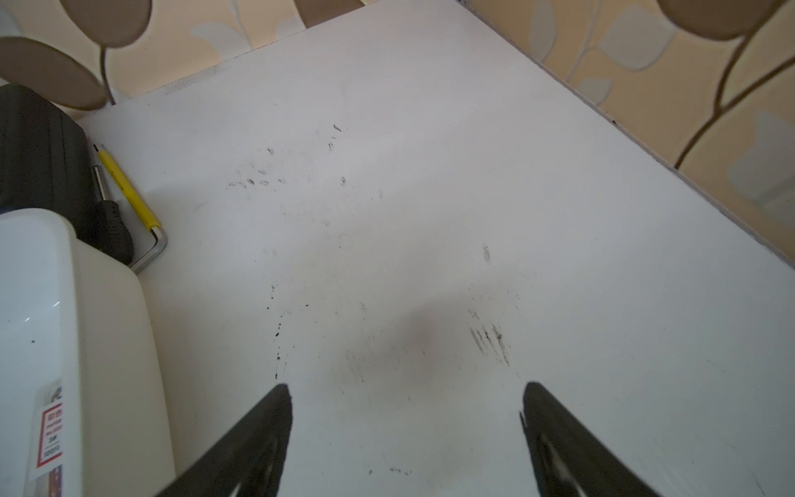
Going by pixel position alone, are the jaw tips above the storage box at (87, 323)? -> No
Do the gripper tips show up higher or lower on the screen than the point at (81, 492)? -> Higher
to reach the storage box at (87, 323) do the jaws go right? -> No
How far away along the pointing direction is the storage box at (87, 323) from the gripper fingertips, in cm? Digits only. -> 5.2
